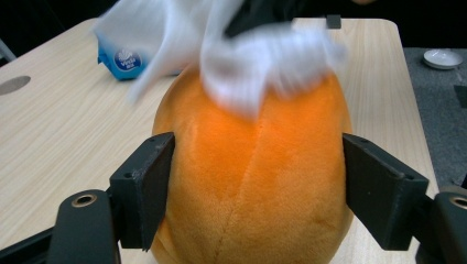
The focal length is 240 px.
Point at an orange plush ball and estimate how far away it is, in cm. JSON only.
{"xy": [258, 211], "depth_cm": 6.9}
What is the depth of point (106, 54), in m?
0.289
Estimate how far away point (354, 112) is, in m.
0.225
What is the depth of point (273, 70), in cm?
9.0
